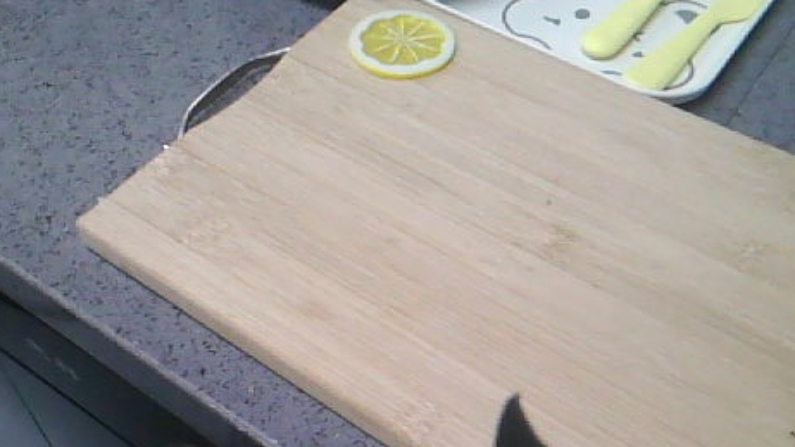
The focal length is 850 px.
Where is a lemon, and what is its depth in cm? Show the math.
Location: (397, 42)
Opposite edges: (349, 44), (454, 44)
Size in the image = 454 - 349 = 105 px
Actual size ~ 5.7 cm
Distance = focal length * actual size / size in the image = 850 * 5.7 / 105 = 46.1 cm
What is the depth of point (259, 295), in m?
0.365
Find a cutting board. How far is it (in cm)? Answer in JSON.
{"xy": [488, 228], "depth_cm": 38.7}
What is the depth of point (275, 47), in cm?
49.3
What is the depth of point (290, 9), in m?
0.515
